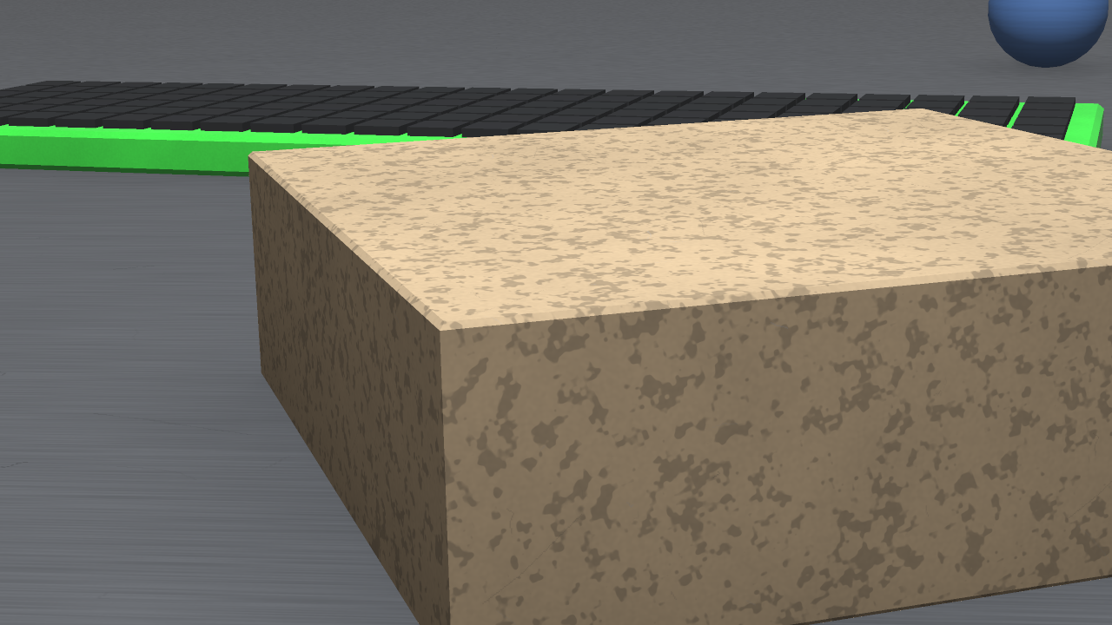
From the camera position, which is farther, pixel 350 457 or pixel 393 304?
pixel 350 457

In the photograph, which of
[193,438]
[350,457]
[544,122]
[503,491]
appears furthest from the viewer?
[544,122]

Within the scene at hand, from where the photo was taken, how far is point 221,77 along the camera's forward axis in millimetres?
912

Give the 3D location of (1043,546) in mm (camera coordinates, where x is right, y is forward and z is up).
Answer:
(65, 240, -31)

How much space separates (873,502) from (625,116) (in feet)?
1.255

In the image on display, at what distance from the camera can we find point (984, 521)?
23.6 centimetres

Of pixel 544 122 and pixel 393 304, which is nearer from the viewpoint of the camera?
pixel 393 304

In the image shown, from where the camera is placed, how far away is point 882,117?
1.224 feet

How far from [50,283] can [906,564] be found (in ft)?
0.896

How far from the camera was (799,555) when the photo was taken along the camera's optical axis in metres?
0.228

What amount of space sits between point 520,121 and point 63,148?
0.524 ft

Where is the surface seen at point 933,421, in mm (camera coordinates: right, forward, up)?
(49, 230, -14)

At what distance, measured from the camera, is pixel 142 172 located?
611 mm

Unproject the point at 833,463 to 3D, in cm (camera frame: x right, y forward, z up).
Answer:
(3.5, 22.7, -1.9)

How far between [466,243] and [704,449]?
51 millimetres

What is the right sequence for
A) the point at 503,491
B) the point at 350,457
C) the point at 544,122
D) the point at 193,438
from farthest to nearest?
the point at 544,122 → the point at 193,438 → the point at 350,457 → the point at 503,491

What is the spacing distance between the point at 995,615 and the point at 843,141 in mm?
129

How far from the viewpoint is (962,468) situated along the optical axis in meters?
0.233

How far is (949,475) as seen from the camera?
0.233 metres

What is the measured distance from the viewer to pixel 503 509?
8.43 inches

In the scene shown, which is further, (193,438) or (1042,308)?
(193,438)

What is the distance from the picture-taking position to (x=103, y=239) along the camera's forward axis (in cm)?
49.8

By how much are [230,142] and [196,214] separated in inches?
2.76
